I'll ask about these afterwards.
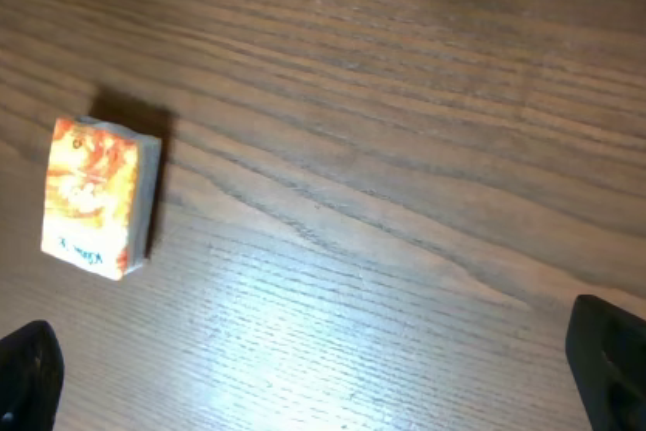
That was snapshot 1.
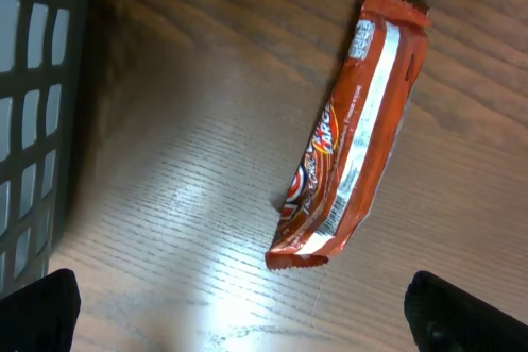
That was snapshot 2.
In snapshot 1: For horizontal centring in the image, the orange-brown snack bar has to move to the right.
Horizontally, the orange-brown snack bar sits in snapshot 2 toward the right.
